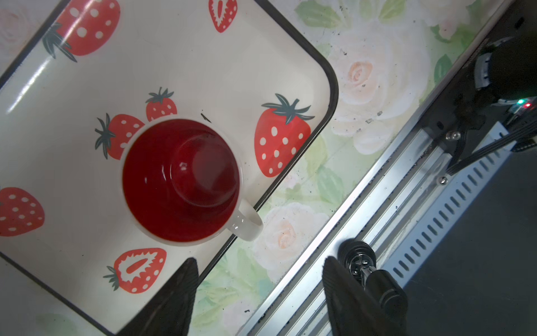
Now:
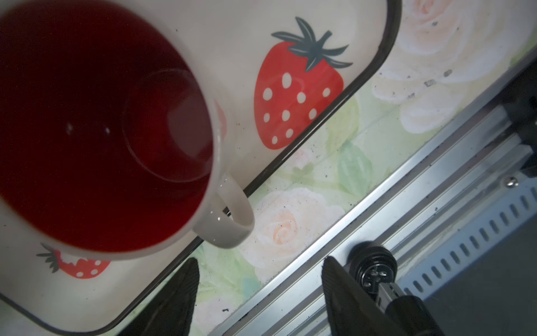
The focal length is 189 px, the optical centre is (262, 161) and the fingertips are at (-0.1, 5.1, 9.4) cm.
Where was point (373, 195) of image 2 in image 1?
[347, 201]
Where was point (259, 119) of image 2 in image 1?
[259, 158]
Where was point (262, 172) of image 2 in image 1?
[264, 193]
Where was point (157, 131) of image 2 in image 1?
[193, 174]
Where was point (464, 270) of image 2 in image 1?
[431, 254]
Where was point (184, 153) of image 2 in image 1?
[212, 186]
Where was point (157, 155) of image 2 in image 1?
[193, 191]
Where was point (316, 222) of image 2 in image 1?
[308, 227]
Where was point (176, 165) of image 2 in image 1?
[207, 195]
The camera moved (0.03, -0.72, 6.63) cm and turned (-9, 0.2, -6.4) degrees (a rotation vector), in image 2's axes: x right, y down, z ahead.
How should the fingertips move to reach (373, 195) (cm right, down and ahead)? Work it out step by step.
In image 1: (347, 201)
Lens distortion: small
Corrected for the turn = (347, 201) rotated by (9, -0.2, 6.4) degrees = (341, 180)
Disparity in x = 341 - 373 = -32 px
Pixels from centre = 341 - 262 = 79 px
Depth = (focal length · move right - pixels from centre · move ahead) / disparity = (189 · 0.03 - 79 · 6.63) / (-32) = (5.67 - 523.77) / (-32) = -518.1 / (-32) = 16.2 cm
Right of the camera ≈ 9.6 cm
Down from the camera ≈ 2.7 cm
From the fingertips = (right, down, depth) - fingertips = (9.6, 2.7, 16.2) - (-0.1, 5.1, 9.4) = (9.7, -2.4, 6.8) cm
Would closing now pinch that exact spot? no
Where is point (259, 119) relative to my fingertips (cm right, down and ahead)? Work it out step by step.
In image 1: (259, 158)
Lens distortion: small
Corrected for the turn = (259, 158) rotated by (9, -0.2, 6.4) degrees = (260, 128)
Disparity in y = 128 - 119 = 9 px, too small to triangulate
Depth ≈ 14.3 cm
Right of the camera ≈ -0.2 cm
Down from the camera ≈ -3.0 cm
From the fingertips = (right, down, depth) - fingertips = (-0.2, -3.0, 14.3) - (-0.1, 5.1, 9.4) = (-0.1, -8.1, 4.9) cm
Would closing now pinch that exact spot? no
